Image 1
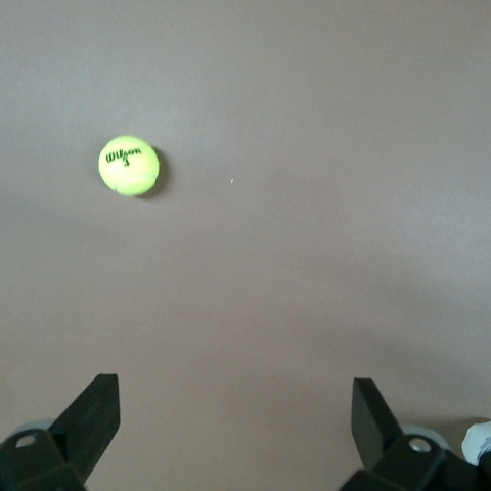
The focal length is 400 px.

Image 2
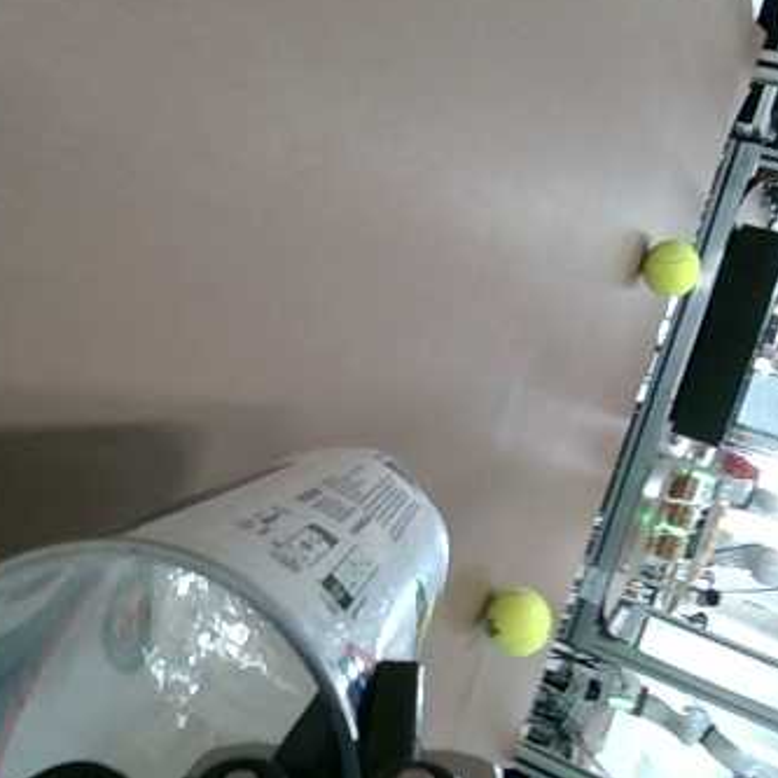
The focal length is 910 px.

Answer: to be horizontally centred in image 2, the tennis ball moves left.
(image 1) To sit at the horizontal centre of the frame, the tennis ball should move right.
